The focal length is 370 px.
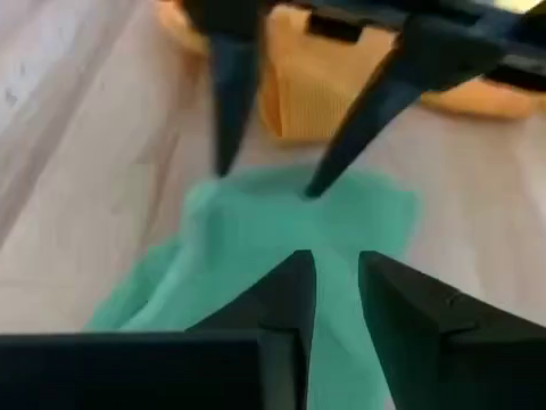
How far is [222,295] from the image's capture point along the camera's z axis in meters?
0.151

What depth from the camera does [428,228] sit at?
0.197 m

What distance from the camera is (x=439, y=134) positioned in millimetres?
241

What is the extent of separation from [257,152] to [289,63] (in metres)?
0.051

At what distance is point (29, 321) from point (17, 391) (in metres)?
0.126

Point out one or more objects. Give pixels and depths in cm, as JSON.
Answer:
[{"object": "orange cloth", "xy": [316, 89], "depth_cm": 20.7}]

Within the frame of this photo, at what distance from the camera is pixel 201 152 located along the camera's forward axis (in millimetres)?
211

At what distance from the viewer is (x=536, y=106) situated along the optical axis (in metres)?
0.273

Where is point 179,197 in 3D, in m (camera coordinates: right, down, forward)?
(-0.046, -0.004, 0.191)

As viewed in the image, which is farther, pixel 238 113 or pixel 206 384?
pixel 238 113

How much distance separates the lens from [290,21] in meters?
0.221

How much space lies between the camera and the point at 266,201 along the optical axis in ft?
0.617

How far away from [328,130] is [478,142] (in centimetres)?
10.6

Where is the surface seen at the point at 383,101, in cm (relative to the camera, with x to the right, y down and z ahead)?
(3.9, -3.6, 13.2)

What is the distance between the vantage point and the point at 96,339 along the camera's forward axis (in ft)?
0.125

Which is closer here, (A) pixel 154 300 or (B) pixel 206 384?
(B) pixel 206 384

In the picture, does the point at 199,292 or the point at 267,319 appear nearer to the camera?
the point at 267,319

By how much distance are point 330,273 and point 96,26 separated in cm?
21.7
